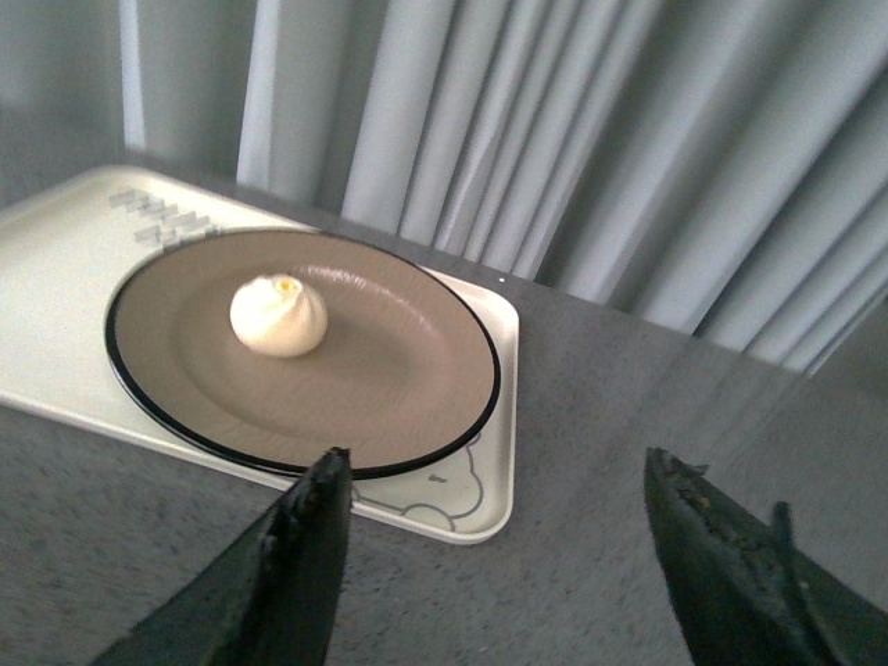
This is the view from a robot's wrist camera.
the plate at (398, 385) distance (gripper tips) ... 262 mm
gripper advance to level with the tray at (75, 239) ... 319 mm
lateral gap from the gripper to the tray at (75, 239) ... 287 mm left
